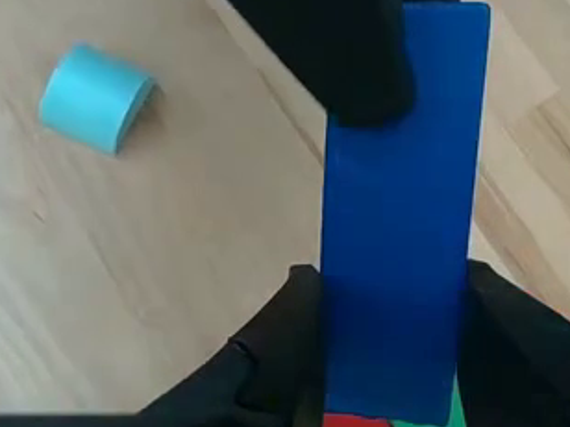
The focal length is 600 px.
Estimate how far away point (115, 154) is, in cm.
22.5
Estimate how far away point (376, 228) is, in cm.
9.7
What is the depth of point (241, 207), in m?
0.236
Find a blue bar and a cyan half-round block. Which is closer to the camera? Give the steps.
Blue bar: at (400, 167), depth ~ 9.5 cm
Cyan half-round block: at (99, 89), depth ~ 21.6 cm
Compare the depths: 9.5 < 21.6
Closer: blue bar
